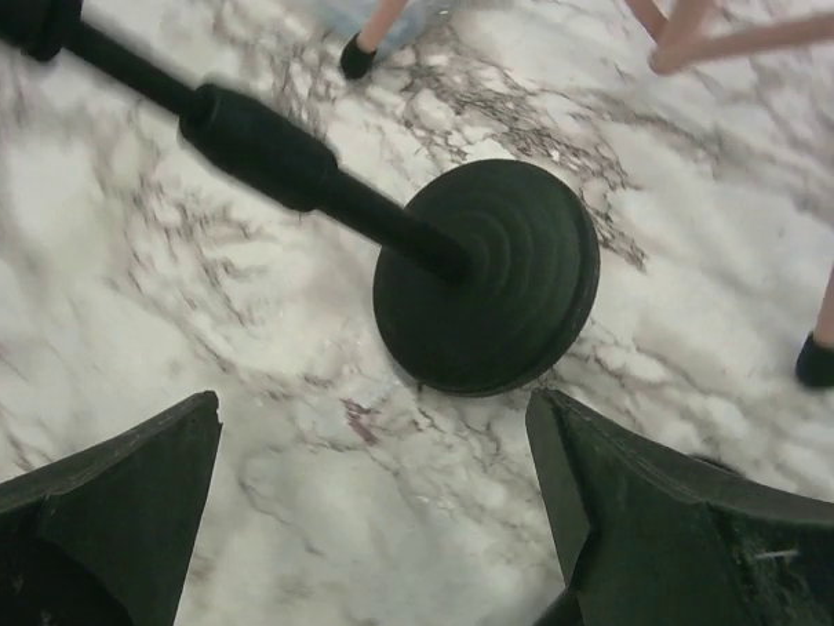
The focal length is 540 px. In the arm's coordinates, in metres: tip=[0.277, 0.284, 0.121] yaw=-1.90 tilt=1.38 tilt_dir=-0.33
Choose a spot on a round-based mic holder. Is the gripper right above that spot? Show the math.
Round-based mic holder: pixel (483, 334)
Going straight down, the gripper lands at: (386, 497)
Gap right in the image ≈ 0.044 m
Gap up in the image ≈ 0.059 m
Image right, in the arm's axes = (cos(yaw), sin(yaw)) = (cos(-1.90), sin(-1.90)) = (-0.323, -0.946)
Image up, in the arm's axes = (-sin(yaw), cos(yaw)) = (0.946, -0.323)
Move = gap right × image right + gap up × image up = 0.044 × (-0.323, -0.946) + 0.059 × (0.946, -0.323) = (0.042, -0.061) m
Target = tip + move = (0.277, 0.284) + (0.042, -0.061) = (0.319, 0.223) m
Length of the move = √(0.042² + (-0.061)²) = 0.074 m
Lined up (within 0.02 m)? 0.074 ≥ 0.02, so no
